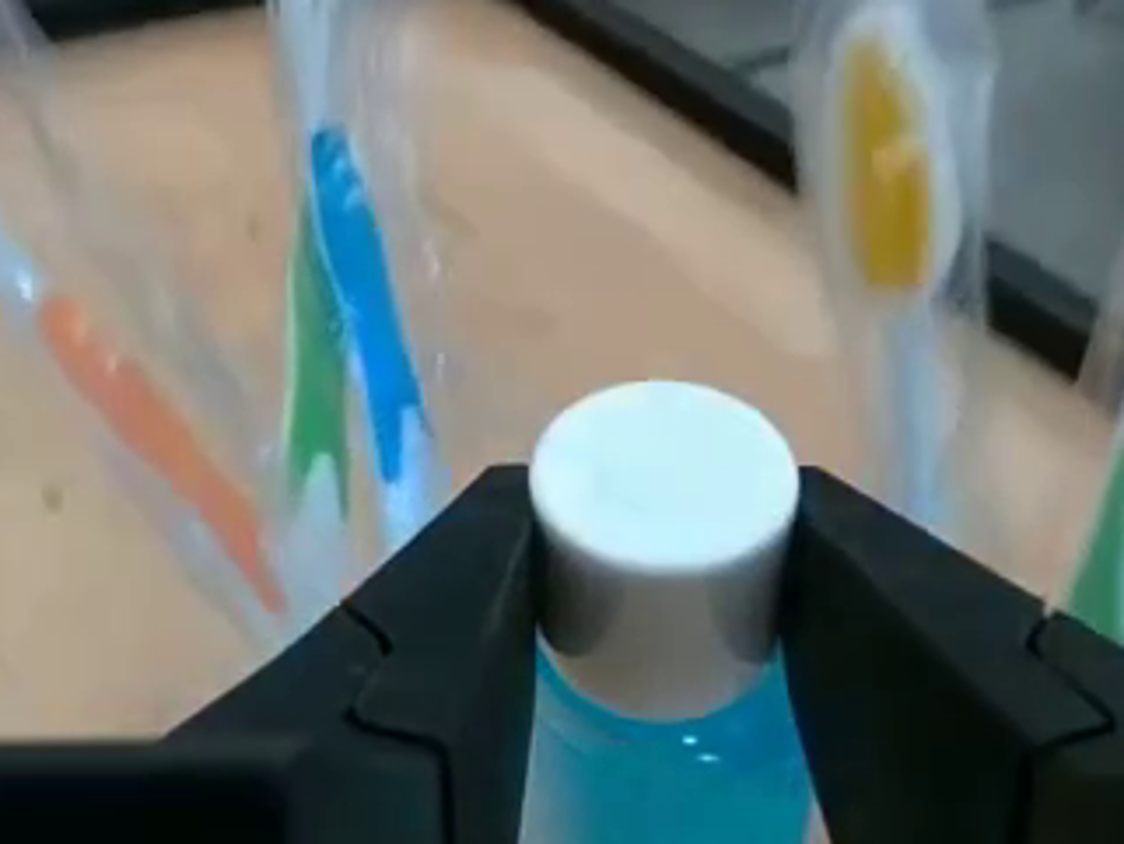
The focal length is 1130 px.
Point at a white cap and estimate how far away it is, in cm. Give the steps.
Location: (663, 471)
Endpoints: (663, 383), (663, 719)
Span in pixels = 719 - 383 = 336 px
Actual span ≈ 2.9 cm
Distance = focal length × actual span / span in pixels = 1130 × 2.9 / 336 = 9.8 cm
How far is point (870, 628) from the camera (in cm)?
7.9
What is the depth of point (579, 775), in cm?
11.2
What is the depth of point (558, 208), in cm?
38.4
